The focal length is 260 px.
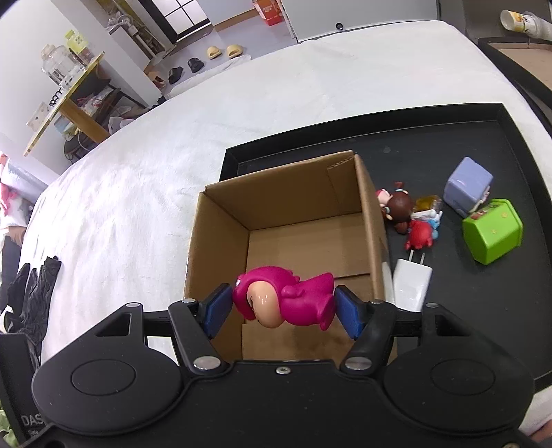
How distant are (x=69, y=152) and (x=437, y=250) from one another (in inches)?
68.50

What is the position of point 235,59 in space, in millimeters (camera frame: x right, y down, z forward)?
(-315, -1090, 1382)

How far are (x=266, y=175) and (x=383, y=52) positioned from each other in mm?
370

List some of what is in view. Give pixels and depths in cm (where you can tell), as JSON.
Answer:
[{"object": "open cardboard box", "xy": [304, 220], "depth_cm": 26.7}, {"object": "black tray", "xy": [483, 296], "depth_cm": 18.5}, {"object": "green cube", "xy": [493, 231], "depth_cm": 16.7}, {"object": "paper cup", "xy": [518, 20]}, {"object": "lilac cube", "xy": [467, 187], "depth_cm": 19.2}, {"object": "white charger", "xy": [412, 286], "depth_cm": 19.6}]

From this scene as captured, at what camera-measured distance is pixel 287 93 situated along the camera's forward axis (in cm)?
40.1

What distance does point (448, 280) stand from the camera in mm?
206

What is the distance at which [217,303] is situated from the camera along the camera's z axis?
106mm

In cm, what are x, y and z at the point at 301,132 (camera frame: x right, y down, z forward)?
(2.1, -12.0, 30.9)

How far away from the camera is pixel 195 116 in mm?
478

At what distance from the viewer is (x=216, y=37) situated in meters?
1.781

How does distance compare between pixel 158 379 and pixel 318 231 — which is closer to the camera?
pixel 158 379

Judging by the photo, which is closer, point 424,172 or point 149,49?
point 424,172

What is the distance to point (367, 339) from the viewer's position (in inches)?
2.66

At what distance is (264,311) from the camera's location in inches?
4.67

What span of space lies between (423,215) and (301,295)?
6.39 inches

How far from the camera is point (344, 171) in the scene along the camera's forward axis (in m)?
0.199

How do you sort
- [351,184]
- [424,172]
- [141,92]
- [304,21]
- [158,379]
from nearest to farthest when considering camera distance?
1. [158,379]
2. [351,184]
3. [424,172]
4. [304,21]
5. [141,92]

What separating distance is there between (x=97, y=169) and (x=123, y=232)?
0.365m
